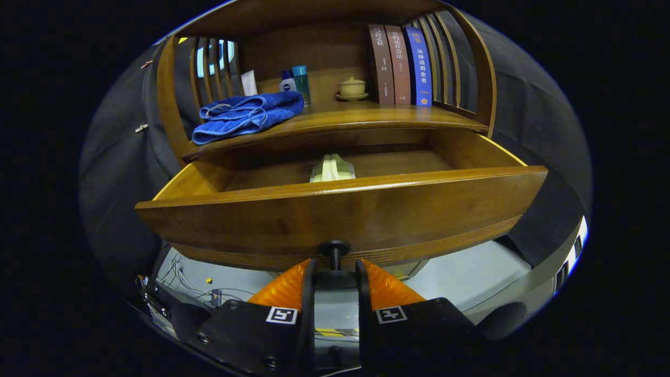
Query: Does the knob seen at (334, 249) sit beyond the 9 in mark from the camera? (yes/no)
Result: no
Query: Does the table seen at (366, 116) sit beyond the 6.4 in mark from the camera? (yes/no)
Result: yes
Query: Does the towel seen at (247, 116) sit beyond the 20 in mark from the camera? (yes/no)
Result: no
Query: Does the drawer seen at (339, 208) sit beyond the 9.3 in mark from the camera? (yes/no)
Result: no
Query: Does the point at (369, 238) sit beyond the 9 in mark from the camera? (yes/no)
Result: no
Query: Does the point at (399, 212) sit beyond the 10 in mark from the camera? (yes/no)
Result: no
